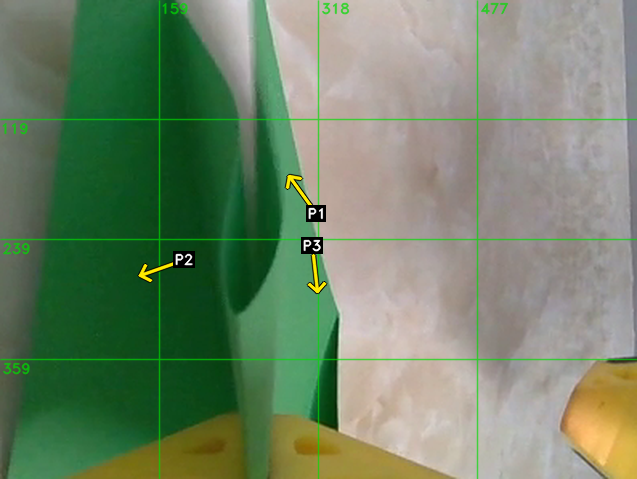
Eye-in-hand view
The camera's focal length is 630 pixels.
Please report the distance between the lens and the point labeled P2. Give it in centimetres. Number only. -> 11.8
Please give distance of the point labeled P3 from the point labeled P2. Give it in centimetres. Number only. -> 6.2
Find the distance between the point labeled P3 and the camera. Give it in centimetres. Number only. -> 17.0
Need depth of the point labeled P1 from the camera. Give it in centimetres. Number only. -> 16.2
